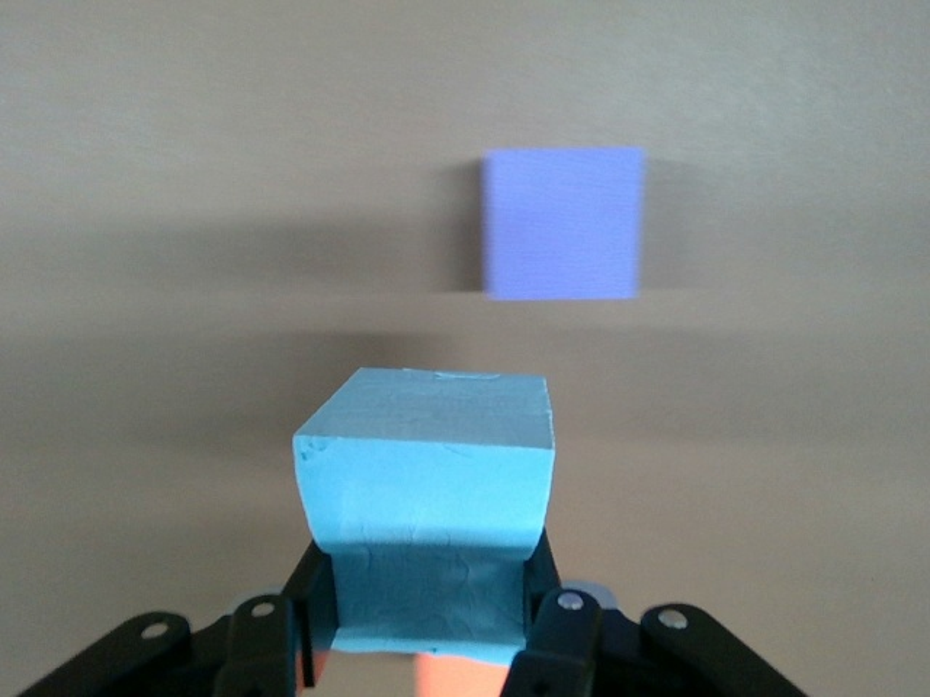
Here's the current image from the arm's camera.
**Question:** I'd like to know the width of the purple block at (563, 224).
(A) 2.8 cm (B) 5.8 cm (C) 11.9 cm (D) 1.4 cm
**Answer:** (B) 5.8 cm

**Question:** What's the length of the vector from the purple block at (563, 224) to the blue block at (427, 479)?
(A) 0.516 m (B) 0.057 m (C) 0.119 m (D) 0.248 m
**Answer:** (C) 0.119 m

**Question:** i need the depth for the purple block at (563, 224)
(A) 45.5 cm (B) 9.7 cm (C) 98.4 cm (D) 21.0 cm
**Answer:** (D) 21.0 cm

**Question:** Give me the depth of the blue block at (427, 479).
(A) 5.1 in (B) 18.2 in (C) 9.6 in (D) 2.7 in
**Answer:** (A) 5.1 in

